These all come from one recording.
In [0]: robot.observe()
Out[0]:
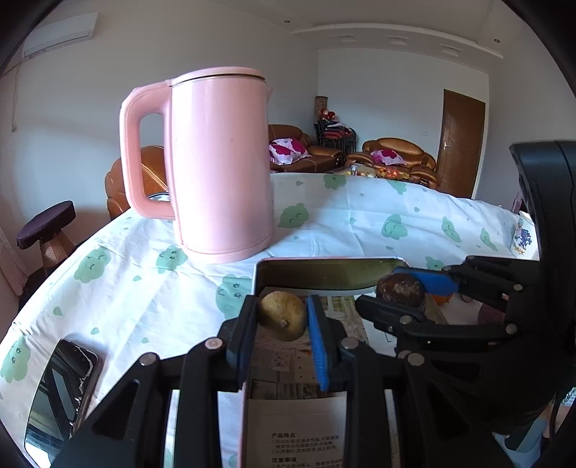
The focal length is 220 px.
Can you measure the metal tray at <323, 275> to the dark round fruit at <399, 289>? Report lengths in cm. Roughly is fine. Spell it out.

Nine centimetres.

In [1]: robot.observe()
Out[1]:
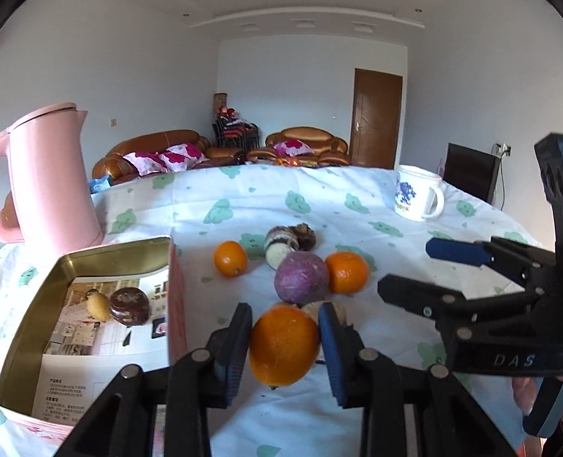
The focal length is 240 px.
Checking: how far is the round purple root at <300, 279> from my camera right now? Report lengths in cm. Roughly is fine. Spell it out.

Nineteen centimetres.

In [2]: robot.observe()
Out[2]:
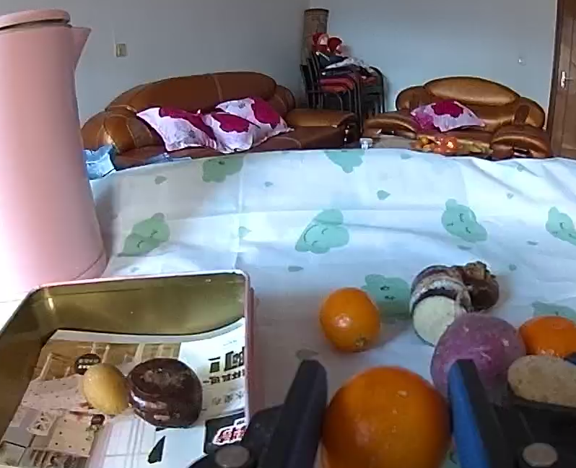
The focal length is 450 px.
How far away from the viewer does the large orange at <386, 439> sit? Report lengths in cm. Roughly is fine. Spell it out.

Nine centimetres.

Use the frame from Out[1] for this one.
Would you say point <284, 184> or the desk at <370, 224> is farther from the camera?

Point <284, 184>.

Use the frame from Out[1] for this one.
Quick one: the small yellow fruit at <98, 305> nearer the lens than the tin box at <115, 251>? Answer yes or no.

Yes.

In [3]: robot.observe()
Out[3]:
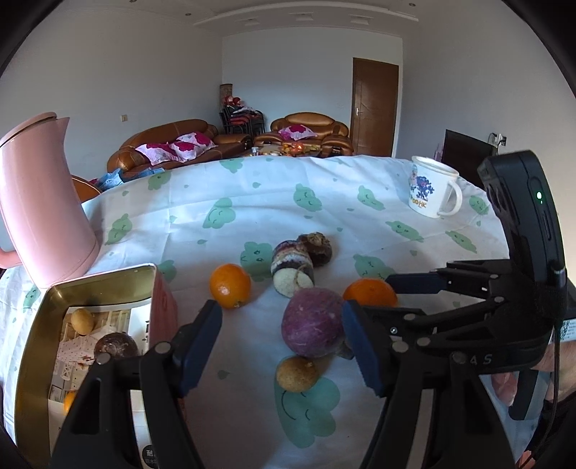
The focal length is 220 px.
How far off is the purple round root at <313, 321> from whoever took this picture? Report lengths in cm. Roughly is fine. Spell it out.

Thirteen centimetres.

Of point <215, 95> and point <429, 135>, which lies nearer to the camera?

Point <429, 135>.

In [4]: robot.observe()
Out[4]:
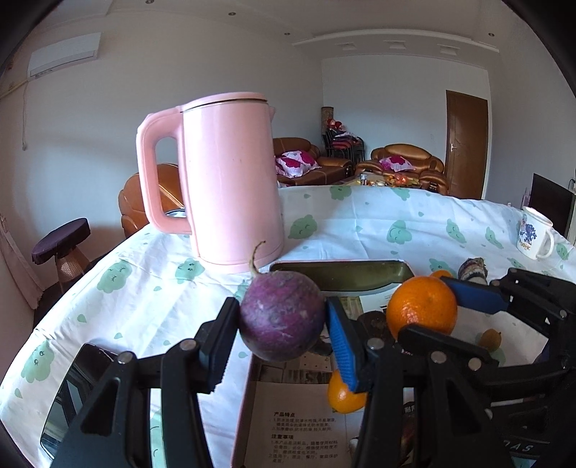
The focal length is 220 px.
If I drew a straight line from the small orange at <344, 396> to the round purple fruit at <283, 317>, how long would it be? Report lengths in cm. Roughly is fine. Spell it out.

Eight centimetres.

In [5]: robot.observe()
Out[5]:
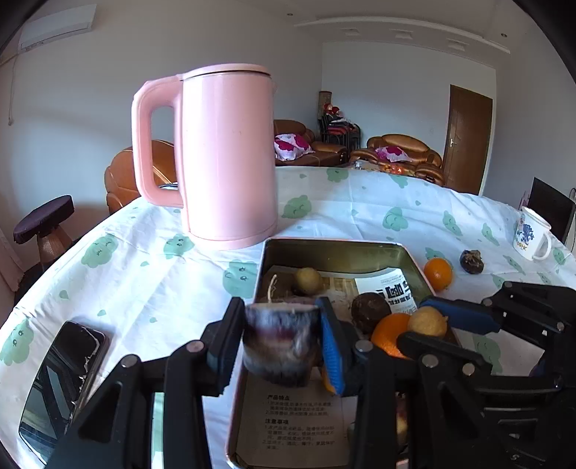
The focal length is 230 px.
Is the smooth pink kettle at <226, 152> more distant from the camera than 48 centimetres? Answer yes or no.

No.

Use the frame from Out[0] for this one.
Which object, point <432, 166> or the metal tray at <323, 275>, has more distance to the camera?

Point <432, 166>.

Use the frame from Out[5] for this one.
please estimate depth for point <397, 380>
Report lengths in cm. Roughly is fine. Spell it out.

Six centimetres.

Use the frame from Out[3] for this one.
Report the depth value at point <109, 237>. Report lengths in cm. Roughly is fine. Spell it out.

Twenty-eight centimetres.

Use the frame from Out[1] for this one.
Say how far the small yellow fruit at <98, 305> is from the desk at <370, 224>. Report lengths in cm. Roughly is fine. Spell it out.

Thirty-nine centimetres.

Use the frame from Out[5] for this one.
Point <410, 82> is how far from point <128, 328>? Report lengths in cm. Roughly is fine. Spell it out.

Four hundred seventy-four centimetres.

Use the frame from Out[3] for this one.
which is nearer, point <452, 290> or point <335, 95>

Point <452, 290>.

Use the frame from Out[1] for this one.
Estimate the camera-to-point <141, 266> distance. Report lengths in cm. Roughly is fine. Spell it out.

Twenty-three centimetres.

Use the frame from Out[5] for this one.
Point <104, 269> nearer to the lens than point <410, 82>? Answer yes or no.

Yes.

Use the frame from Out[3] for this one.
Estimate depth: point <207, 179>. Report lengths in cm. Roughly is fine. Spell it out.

Thirty-four centimetres.

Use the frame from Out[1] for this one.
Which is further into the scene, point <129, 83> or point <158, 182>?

Point <129, 83>.

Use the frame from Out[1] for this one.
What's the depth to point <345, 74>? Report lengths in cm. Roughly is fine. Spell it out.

Three hundred fifty-seven centimetres.

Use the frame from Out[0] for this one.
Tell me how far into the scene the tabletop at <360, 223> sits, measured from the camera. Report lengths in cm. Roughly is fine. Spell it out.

Thirty-six centimetres.

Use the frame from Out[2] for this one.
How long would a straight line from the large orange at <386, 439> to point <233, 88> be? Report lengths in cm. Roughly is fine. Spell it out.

Three hundred forty-three centimetres.

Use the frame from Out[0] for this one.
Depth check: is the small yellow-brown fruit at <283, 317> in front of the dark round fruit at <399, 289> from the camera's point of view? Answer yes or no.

Yes.

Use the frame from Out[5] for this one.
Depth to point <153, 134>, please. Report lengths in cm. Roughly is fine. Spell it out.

One hundred eighty-eight centimetres.

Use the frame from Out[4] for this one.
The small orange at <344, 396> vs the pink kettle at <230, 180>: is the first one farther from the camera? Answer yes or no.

No.

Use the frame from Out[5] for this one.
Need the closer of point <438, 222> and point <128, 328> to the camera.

Point <128, 328>.

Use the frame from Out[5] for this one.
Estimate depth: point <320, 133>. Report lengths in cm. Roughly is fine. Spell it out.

Four hundred seven centimetres.

